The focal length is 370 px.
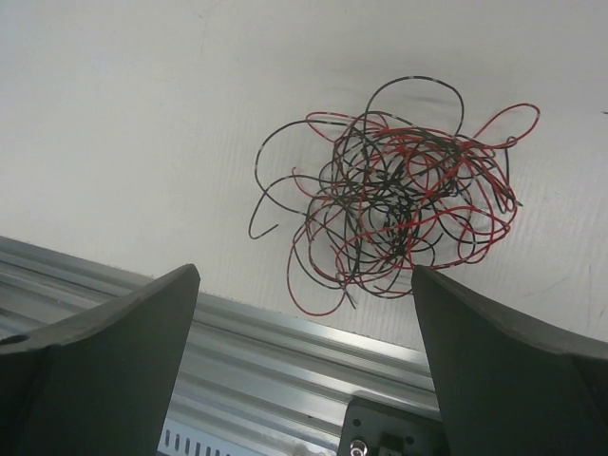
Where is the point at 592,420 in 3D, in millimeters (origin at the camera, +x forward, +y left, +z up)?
(59, -46, -31)

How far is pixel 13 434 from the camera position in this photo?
0.06 m

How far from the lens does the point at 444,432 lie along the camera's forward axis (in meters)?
0.27

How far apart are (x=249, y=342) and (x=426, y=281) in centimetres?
22.4

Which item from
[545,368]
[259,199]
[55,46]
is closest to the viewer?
[545,368]

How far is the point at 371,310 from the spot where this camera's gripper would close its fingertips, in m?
0.16

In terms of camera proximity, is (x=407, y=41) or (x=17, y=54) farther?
(x=17, y=54)

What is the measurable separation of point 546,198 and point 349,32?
182mm

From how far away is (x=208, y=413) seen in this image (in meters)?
0.34

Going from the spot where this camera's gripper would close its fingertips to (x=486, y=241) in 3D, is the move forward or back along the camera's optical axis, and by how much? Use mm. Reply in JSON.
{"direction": "forward", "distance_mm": 102}

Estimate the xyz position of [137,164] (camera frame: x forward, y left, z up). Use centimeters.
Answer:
(33.8, 15.5, 5.8)

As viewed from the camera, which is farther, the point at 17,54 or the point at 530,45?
the point at 17,54

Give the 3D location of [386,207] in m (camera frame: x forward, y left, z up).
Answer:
(0.266, -0.057, 0.015)

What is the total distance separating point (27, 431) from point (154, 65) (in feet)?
1.09

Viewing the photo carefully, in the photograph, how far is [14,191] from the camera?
37.8 centimetres

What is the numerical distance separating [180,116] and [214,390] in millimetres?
246

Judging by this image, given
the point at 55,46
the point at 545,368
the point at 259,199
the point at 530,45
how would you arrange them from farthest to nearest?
the point at 55,46 → the point at 259,199 → the point at 530,45 → the point at 545,368

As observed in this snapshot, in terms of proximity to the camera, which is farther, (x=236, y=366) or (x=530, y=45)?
(x=236, y=366)

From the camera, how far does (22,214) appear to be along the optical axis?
1.240ft

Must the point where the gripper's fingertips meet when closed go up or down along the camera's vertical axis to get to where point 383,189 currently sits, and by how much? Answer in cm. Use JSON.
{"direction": "up", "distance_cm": 4.4}

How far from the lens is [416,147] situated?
238 millimetres

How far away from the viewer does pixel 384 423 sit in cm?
28.1

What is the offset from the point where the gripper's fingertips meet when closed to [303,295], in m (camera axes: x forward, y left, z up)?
(0.159, 0.001, -0.038)

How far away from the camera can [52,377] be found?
65 mm

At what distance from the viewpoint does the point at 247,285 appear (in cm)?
31.9

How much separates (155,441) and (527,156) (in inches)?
10.17

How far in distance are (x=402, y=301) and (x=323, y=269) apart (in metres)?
0.07
